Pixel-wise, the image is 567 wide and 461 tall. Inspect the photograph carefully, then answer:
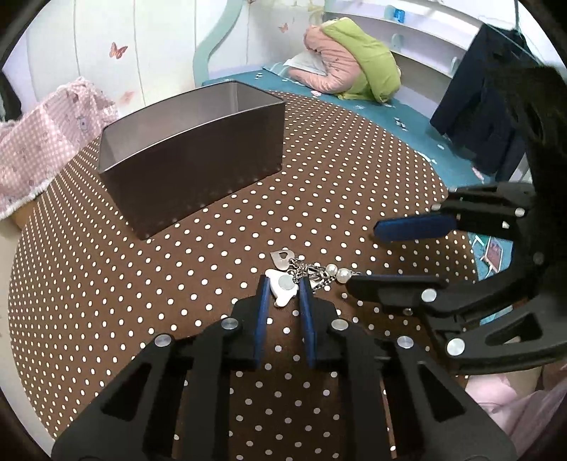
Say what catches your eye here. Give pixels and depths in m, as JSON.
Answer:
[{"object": "teal sheet", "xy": [354, 103], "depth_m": 1.069}, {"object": "open grey metal box", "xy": [191, 156], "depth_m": 0.128}, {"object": "white charm", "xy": [284, 287], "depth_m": 0.125}, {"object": "round brown polka-dot table", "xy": [142, 301], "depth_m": 0.115}, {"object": "silver heart pendant", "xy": [282, 258], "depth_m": 0.142}]

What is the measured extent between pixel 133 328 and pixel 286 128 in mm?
258

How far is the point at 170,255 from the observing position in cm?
13.8

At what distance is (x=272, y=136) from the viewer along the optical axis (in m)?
0.162

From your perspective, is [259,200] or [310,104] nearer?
[259,200]

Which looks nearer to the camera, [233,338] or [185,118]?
[233,338]

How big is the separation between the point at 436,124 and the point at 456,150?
191 mm

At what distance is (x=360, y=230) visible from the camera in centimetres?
16.1

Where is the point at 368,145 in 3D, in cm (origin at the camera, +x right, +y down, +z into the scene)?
(10.5, -10.3, 24.1)

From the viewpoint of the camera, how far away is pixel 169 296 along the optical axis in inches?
4.74

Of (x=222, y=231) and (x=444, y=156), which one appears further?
(x=444, y=156)

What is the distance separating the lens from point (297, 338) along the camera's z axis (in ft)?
0.367

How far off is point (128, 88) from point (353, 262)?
1.568 meters

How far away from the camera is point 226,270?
0.442ft

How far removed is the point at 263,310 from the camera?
88 millimetres

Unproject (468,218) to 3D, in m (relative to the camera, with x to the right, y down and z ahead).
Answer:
(0.117, -0.006, 0.100)

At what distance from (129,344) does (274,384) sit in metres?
0.093

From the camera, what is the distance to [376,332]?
0.373 ft
